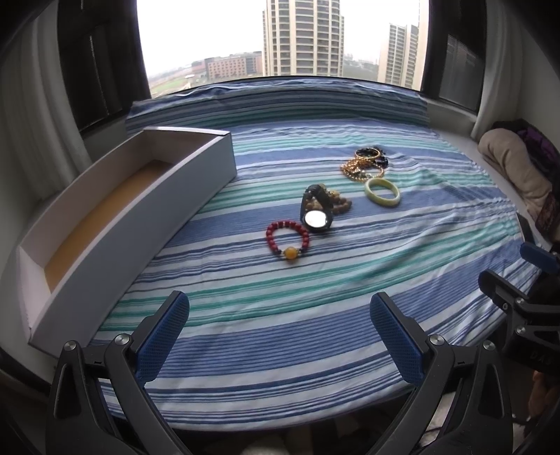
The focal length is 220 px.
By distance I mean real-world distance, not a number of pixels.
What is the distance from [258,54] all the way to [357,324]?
901 millimetres

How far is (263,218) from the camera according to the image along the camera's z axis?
360 mm

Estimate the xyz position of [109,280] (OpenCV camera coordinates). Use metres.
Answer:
(-0.239, 0.070, 0.232)

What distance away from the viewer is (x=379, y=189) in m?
0.406

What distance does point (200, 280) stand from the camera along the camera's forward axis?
0.923 ft

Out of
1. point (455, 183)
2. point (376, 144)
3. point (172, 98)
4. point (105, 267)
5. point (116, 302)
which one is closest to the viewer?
point (105, 267)

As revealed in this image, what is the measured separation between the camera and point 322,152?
50.4 cm

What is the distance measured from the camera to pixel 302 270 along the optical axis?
29.2 centimetres

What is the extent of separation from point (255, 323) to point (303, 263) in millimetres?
108

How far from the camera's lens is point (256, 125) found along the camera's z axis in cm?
63.3

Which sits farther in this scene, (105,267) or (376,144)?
(376,144)

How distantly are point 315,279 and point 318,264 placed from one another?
0.081 ft

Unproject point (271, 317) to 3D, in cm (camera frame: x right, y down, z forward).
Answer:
(-0.9, 10.4, 24.8)

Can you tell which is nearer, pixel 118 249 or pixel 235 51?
pixel 118 249

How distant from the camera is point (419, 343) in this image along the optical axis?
63 mm

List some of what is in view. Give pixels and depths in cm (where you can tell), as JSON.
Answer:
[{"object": "long white box", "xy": [116, 224], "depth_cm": 22.3}, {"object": "folded beige blanket", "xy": [515, 168]}, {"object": "red bead bracelet", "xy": [288, 239]}, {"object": "striped cloth", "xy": [280, 333], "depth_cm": 23.4}, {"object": "pale green bangle", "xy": [382, 191]}, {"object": "black watch", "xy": [316, 214], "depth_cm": 34.9}]

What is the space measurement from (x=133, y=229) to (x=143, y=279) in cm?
8.1

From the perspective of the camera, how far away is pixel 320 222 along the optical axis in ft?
1.105
